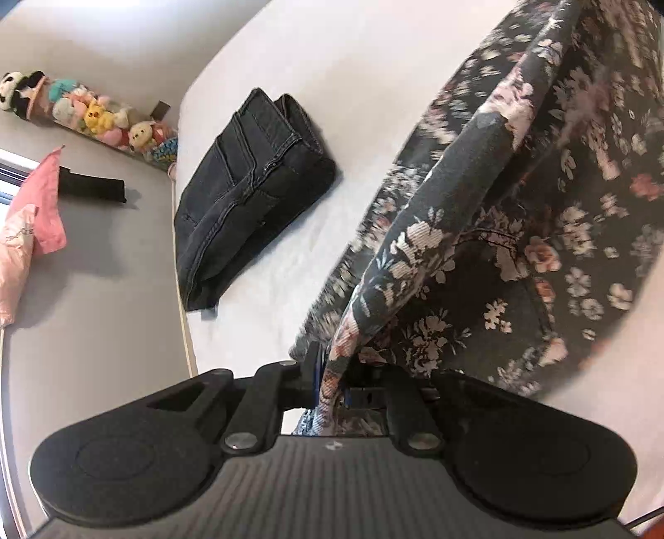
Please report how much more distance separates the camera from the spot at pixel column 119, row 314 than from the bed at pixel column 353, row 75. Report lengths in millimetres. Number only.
670

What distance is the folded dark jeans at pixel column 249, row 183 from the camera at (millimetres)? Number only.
324

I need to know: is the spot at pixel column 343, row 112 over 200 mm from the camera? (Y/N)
Y

